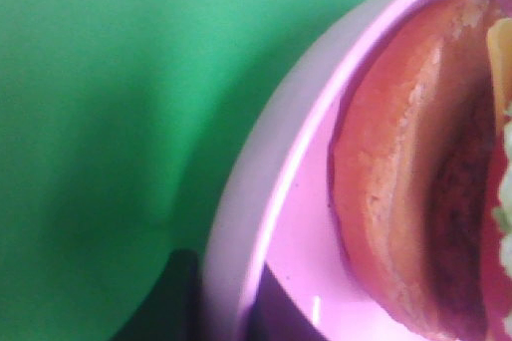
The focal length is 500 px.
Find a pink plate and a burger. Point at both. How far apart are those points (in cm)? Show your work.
Pink plate: at (284, 233), depth ≈ 12.7 cm
Burger: at (412, 204), depth ≈ 12.5 cm
Gap in the image plane ≈ 3.2 cm
Depth gap = 12.7 - 12.5 = 0.2 cm
Distance = sqrt(gap in the image plane^2 + depth gap^2) = sqrt(3.2^2 + 0.2^2) = 3.2 cm
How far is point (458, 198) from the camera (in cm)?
12.4
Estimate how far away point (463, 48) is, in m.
0.123
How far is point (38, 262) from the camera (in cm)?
11.4
